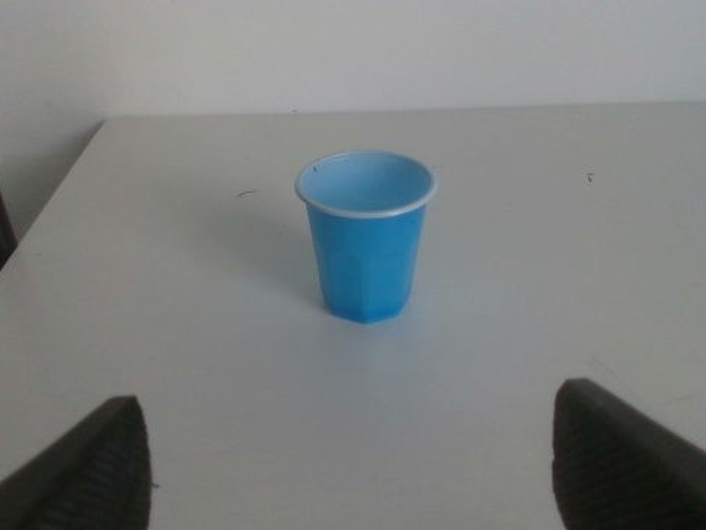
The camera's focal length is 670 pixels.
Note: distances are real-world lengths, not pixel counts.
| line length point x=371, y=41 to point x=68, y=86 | 28.6 centimeters. |
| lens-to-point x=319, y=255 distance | 36.6 centimeters. |
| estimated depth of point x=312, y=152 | 57.1 centimeters. |
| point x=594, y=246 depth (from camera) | 44.4 centimeters. |
